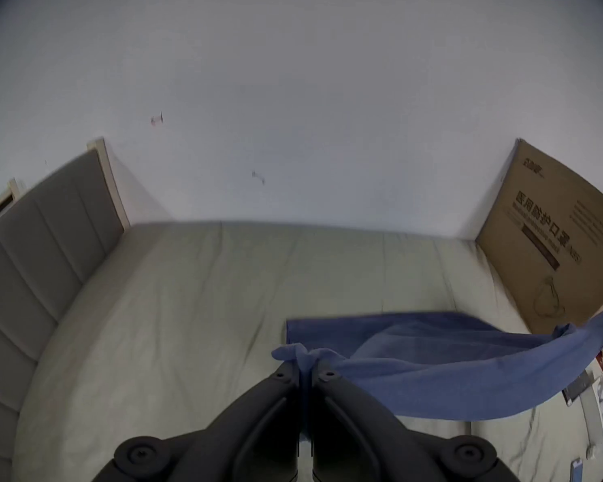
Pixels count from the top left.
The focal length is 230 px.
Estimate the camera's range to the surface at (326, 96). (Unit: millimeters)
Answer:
The surface at (326, 96) sits about 581 mm away.
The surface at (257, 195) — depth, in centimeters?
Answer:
77.6 cm from the camera.
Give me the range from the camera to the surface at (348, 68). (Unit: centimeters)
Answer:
About 52.6 cm from the camera.
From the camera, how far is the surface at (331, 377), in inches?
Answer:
It's about 3.2 in away.
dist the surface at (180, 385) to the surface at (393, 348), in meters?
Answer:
They're about 0.449 m apart.
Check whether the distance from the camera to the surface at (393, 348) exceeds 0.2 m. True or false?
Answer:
True
